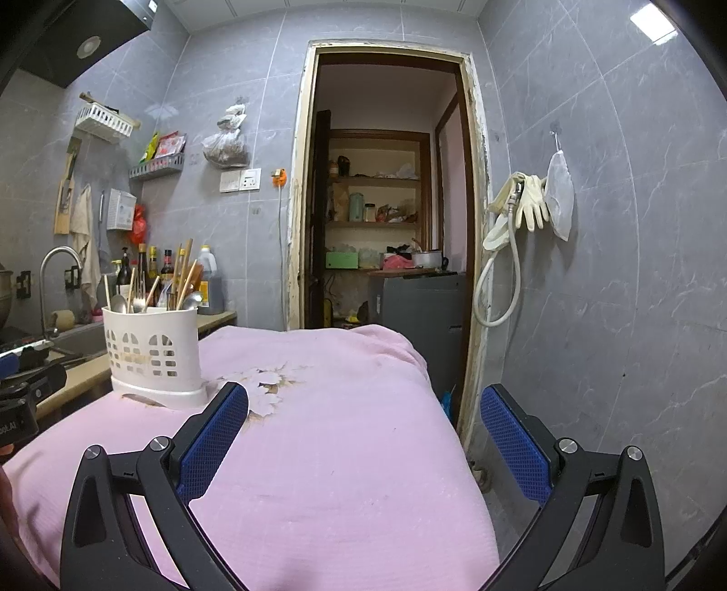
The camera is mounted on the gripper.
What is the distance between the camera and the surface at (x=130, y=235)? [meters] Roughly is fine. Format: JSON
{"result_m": 0.85}
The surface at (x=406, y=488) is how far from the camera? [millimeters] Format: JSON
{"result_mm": 198}
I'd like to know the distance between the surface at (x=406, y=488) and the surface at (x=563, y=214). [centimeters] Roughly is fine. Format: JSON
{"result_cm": 74}
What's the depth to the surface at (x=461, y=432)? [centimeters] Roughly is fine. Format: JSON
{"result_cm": 112}
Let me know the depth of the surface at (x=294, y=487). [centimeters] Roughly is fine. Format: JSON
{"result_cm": 20}
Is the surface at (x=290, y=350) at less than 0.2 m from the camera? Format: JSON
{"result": false}
